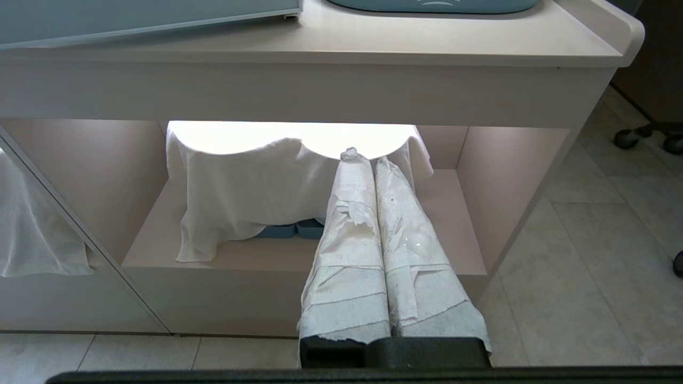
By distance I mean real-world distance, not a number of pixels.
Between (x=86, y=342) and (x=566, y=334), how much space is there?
1.47m

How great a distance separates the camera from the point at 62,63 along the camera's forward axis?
1.359ft

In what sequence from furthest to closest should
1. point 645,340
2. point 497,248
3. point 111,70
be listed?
point 645,340, point 497,248, point 111,70

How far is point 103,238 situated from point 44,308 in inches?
16.76

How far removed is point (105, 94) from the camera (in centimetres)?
44.5

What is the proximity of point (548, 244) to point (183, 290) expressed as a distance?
48.88 inches

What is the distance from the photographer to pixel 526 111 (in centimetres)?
45.8

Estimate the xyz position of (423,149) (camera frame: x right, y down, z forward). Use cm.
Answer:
(17.1, -9.1, 73.9)

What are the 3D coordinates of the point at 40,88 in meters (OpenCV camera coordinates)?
(-0.388, -0.133, 0.442)

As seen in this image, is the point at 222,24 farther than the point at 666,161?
No

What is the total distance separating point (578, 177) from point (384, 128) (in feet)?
4.15

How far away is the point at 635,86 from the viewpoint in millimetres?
1979

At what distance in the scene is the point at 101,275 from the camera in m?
0.79

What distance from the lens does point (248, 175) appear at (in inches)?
26.91

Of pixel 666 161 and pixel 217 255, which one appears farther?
pixel 666 161

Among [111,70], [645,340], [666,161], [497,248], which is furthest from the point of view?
[666,161]

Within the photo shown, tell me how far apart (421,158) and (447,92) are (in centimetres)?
30.4

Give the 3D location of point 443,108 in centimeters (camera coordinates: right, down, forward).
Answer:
(13.1, -11.0, 45.6)

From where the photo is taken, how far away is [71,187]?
62.0 centimetres

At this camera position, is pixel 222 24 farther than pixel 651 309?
No

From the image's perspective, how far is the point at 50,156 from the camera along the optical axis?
0.58 metres

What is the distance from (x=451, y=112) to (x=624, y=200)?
56.52 inches

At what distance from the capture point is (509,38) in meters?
0.43
